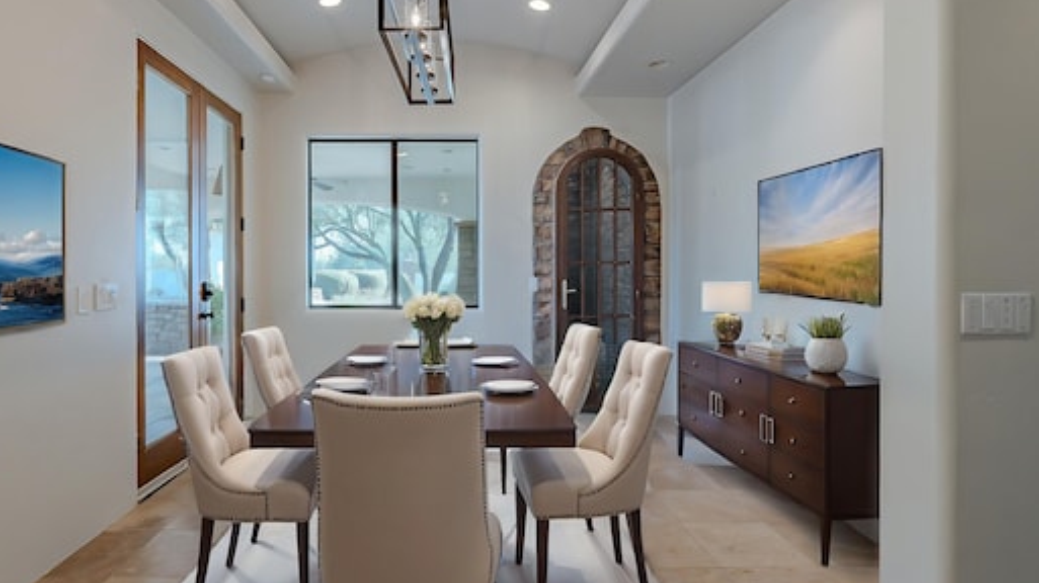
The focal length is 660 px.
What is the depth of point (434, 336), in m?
3.01
